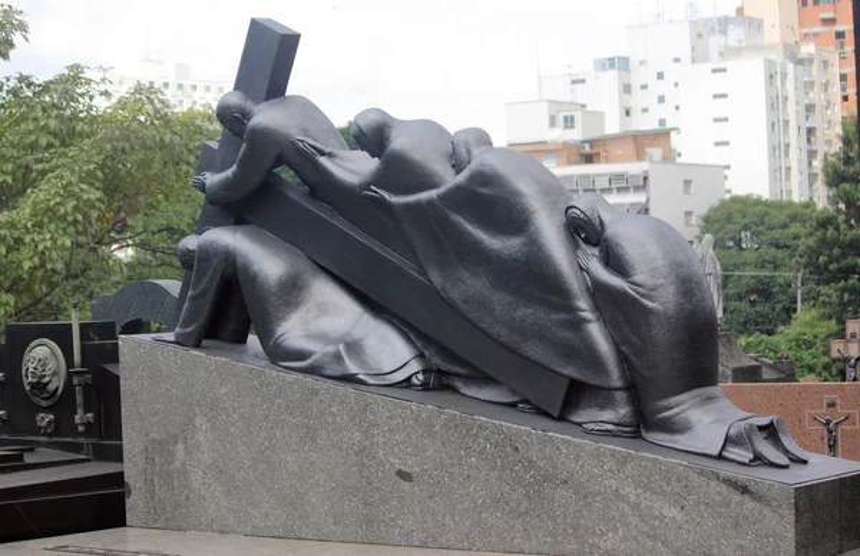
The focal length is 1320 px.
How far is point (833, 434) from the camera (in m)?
10.47
